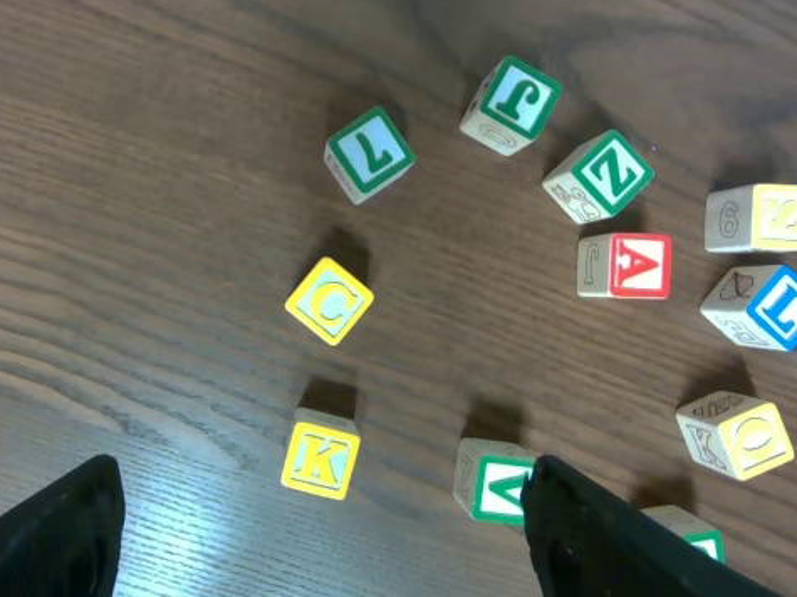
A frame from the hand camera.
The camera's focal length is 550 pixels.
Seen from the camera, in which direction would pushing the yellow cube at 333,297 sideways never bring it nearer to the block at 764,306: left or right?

Left.

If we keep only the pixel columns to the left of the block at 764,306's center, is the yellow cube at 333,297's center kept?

Yes.

